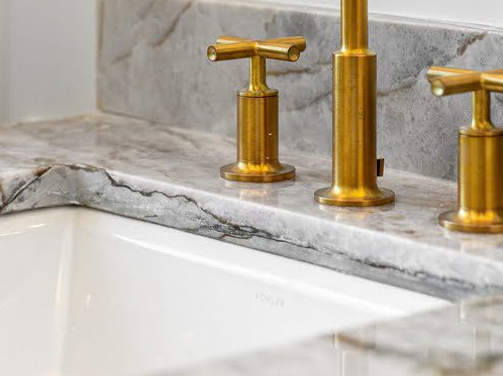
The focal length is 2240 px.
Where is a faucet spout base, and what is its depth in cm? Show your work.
Location: (354, 133)
Endpoints: (354, 50), (355, 207)
Apparent size = √((355 - 354)² + (207 - 50)²) = 157 px
Real size ≈ 8.9 cm
Distance = focal length × real size / apparent size = 2240 × 8.9 / 157 = 127.0 cm
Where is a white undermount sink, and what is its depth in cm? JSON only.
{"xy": [68, 295], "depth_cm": 135.4}
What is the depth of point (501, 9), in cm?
130.9
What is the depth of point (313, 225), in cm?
123.8
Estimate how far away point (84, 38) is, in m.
1.579
